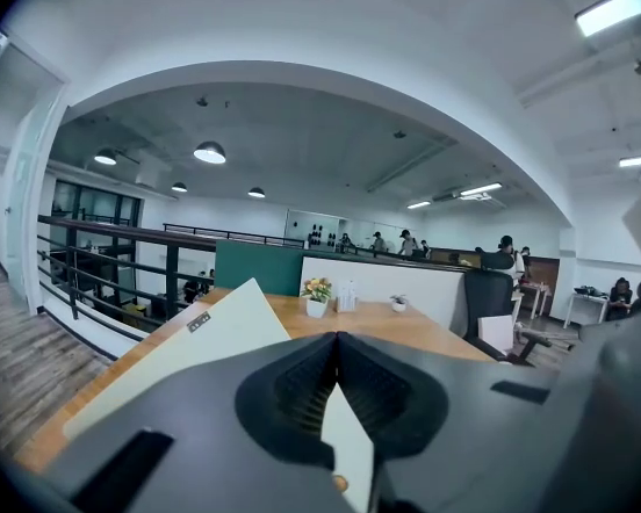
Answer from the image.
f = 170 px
Let me know the depth of the point at [211, 214]. Answer in m. Number only.
5.03
Distance of the point at [403, 308] from the lens? Answer in m. Number only.
0.75
Quick one: depth of the point at [259, 127]? Answer in m. Number only.
3.21
please estimate depth for the point at [257, 265]
Answer in m. Number only.
0.82
How far does the camera sit from the point at [412, 138]? Answer in m. Number only.
2.84
So how far away from us is the point at [330, 134] in this picture? Answer in m. Number only.
3.28
